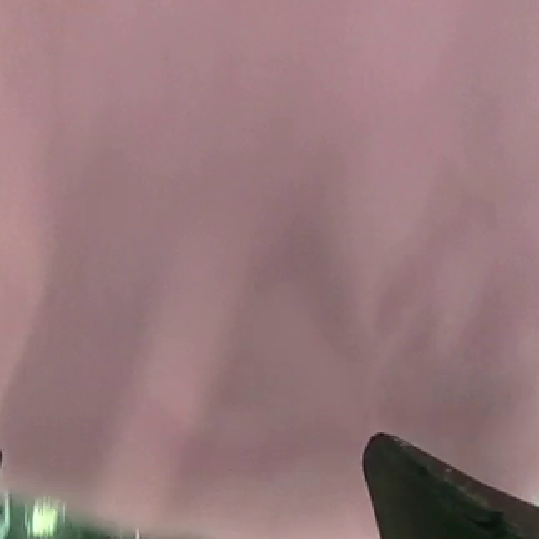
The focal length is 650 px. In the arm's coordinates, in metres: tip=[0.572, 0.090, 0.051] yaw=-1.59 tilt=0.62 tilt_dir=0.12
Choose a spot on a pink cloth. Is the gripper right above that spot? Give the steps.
Pink cloth: pixel (192, 227)
Going straight down, the gripper lands at: (192, 412)
Error right in the picture ~ 0.000 m
Error up in the picture ~ 0.049 m
Picture right, in the arm's axes = (cos(yaw), sin(yaw)) = (cos(-1.59), sin(-1.59)) = (-0.019, -1.000)
Picture up, in the arm's axes = (-sin(yaw), cos(yaw)) = (1.000, -0.019)
Move = error right * picture right + error up * picture up = 0.000 * (-0.019, -1.000) + 0.049 * (1.000, -0.019) = (0.049, -0.001) m
Goal = tip + move = (0.572, 0.090) + (0.049, -0.001) = (0.621, 0.089) m
Length of the move = sqrt(0.049**2 + (-0.001)**2) = 0.049 m
Lined up (within 0.02 m)? 0.049 >= 0.02, so no
